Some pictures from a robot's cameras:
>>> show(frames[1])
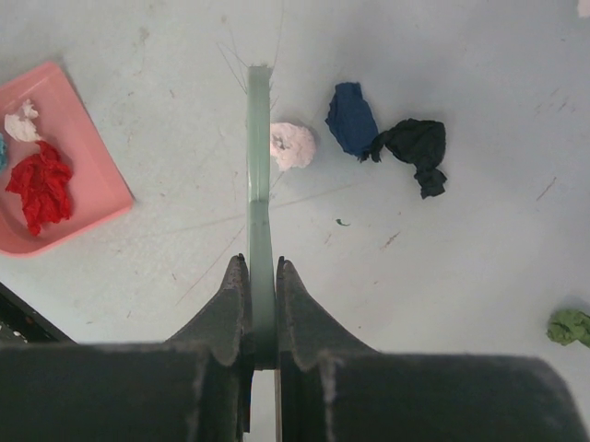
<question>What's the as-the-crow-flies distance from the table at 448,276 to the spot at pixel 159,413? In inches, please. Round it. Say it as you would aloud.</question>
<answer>Fourteen inches.</answer>
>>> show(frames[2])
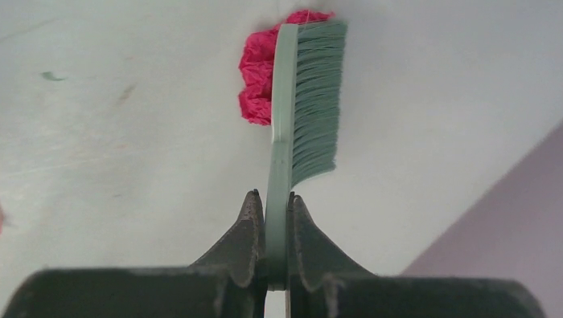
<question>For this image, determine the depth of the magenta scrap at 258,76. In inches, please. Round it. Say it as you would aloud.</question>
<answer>Nine inches.</answer>
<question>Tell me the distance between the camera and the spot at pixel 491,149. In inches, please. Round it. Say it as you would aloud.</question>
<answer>Twelve inches.</answer>
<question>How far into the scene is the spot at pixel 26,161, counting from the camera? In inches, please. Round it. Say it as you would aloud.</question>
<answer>Ten inches.</answer>
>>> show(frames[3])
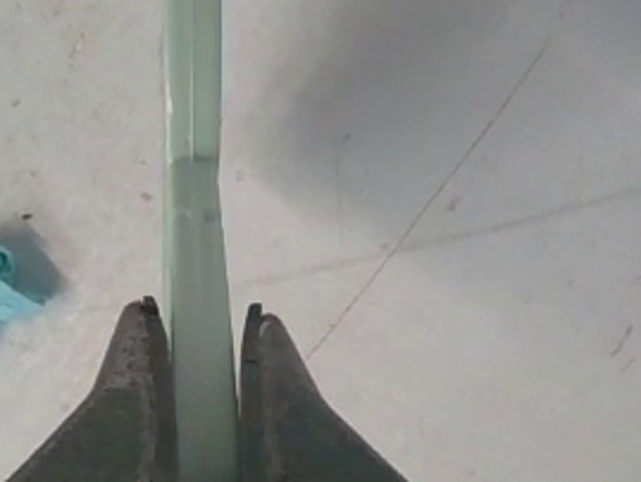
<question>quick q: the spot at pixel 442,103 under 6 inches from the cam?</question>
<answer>No.</answer>
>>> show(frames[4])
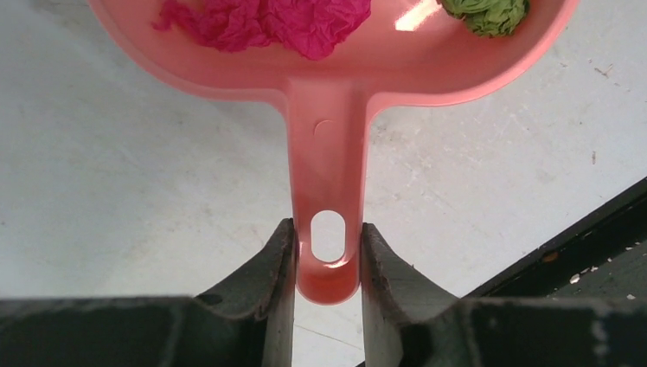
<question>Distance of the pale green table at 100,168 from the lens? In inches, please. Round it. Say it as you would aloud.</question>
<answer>Nine inches.</answer>
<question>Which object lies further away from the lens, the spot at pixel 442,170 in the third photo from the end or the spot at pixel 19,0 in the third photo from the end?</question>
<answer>The spot at pixel 442,170 in the third photo from the end.</answer>
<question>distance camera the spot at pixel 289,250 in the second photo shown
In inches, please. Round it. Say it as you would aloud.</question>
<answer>Three inches.</answer>
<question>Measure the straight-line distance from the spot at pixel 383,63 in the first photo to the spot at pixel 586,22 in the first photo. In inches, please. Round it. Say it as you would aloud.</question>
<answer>Seven inches.</answer>
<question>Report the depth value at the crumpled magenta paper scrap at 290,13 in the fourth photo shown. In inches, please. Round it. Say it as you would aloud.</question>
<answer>Five inches.</answer>
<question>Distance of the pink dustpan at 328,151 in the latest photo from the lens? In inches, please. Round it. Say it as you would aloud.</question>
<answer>Five inches.</answer>
